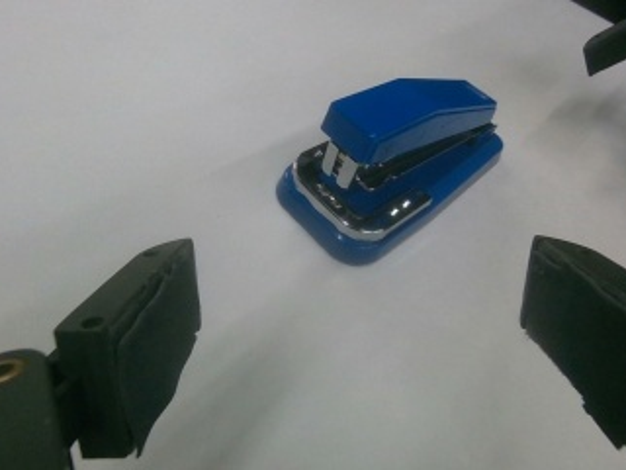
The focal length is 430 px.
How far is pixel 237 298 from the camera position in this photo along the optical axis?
158mm

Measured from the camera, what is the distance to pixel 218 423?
13.1 centimetres

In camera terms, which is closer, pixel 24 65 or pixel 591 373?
pixel 591 373

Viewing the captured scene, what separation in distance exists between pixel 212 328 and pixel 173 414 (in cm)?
3.0

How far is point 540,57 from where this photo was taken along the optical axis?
1.139ft

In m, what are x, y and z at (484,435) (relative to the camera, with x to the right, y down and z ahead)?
(0.060, 0.070, 0.147)

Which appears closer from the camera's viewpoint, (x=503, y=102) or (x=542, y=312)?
(x=542, y=312)

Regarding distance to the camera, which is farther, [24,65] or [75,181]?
[24,65]

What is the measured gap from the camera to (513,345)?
0.172m

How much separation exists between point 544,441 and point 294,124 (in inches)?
7.04

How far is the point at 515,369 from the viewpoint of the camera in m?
0.166

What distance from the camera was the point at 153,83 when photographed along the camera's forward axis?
220mm

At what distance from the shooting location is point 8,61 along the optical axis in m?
0.205

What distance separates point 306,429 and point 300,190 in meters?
0.093

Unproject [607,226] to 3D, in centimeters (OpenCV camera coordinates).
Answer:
(16.5, -0.5, 23.4)

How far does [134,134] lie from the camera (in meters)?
0.196

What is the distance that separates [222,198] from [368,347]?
8.7 cm

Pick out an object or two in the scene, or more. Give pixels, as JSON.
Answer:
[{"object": "stapler", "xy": [394, 167]}]
